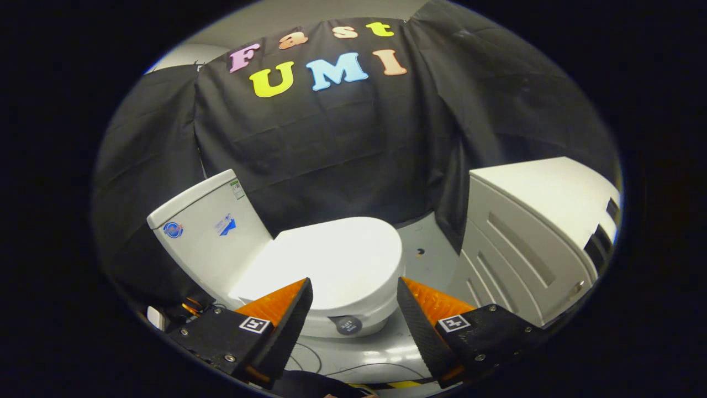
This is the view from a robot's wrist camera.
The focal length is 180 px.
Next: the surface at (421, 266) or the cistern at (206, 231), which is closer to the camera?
the cistern at (206, 231)
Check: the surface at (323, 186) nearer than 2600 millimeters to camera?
yep
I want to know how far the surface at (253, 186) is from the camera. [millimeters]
about 1036 millimeters
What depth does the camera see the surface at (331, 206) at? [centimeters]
about 113.1 centimeters
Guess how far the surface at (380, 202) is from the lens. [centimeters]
about 113.1 centimeters
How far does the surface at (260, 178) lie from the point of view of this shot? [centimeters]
about 103.1 centimeters
